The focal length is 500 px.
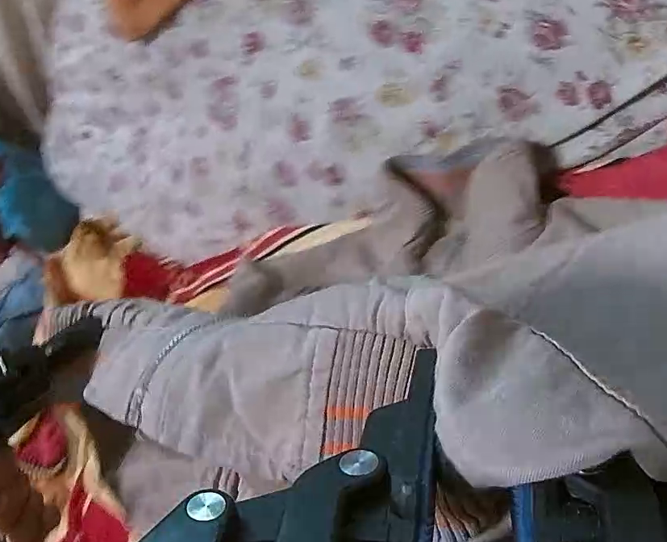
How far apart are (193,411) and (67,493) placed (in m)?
0.589

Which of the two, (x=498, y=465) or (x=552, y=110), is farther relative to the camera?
(x=552, y=110)

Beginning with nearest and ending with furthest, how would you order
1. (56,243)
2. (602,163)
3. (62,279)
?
(602,163) < (62,279) < (56,243)

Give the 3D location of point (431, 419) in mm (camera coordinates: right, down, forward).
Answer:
(18, 30, 95)

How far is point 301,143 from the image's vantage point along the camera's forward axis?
0.486m

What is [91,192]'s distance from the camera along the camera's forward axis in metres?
0.871

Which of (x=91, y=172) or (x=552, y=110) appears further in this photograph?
(x=91, y=172)

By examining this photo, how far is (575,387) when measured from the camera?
0.287 feet

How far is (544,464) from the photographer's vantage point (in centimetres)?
7.4

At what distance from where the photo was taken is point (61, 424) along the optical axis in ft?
2.138

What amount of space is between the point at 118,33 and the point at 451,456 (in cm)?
68.9

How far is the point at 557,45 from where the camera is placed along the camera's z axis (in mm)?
298

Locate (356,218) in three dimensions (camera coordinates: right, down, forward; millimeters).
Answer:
(22, -51, 492)

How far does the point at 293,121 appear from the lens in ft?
1.582

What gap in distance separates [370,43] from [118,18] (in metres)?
0.385

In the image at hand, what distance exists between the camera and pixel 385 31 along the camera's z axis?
384mm

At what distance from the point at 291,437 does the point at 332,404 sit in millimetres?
21

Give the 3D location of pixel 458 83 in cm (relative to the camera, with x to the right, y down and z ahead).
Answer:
(9.3, -14.6, 35.8)

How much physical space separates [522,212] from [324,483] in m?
0.270

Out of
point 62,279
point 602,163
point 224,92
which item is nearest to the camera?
point 602,163

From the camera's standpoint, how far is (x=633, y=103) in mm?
283

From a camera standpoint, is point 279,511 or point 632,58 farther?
point 632,58

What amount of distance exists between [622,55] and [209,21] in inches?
16.98
